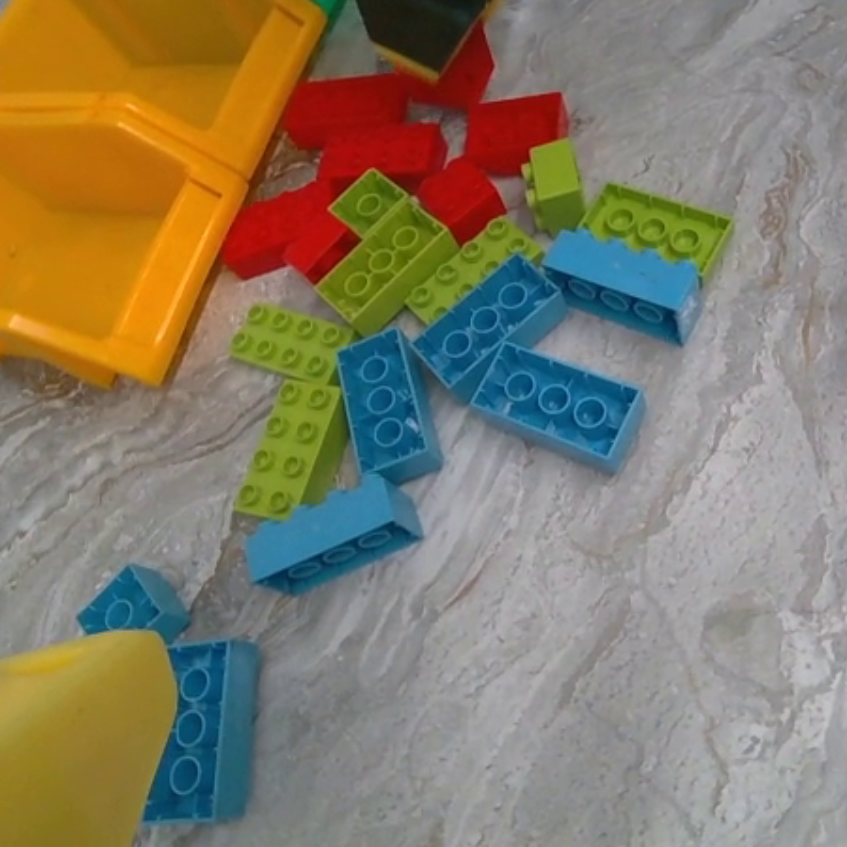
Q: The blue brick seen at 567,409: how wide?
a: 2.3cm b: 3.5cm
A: b
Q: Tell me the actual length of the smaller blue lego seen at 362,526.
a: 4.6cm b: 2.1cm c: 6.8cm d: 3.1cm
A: c
